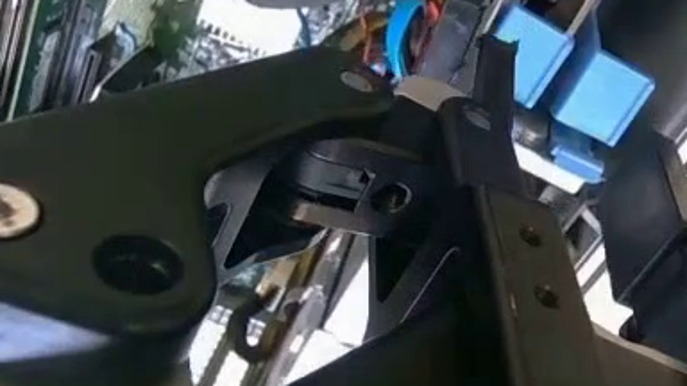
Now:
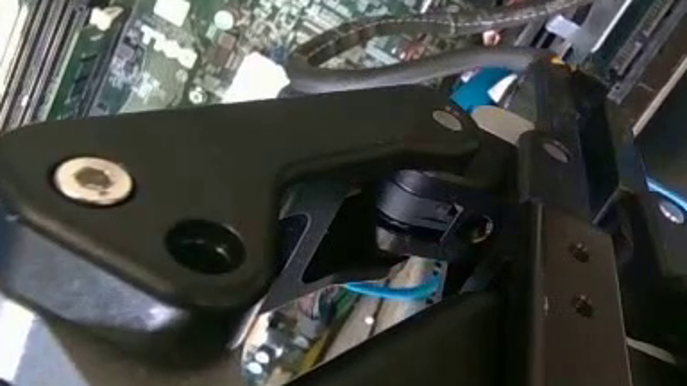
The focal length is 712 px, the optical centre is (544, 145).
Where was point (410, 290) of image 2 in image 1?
hidden
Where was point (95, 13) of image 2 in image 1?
out of view
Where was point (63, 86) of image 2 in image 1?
out of view
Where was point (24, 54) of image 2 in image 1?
out of view
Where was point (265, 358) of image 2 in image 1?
hidden
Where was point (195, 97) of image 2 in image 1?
out of view
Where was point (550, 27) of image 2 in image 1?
out of view
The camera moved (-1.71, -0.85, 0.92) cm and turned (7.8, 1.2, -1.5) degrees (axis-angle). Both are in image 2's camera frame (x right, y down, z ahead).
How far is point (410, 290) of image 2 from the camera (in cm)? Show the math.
Same point in image 1: hidden, so can't triangulate
Estimated depth: about 26.1 cm
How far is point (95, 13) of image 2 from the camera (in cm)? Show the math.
Same point in image 1: out of view, so can't triangulate
Estimated depth: about 30.2 cm
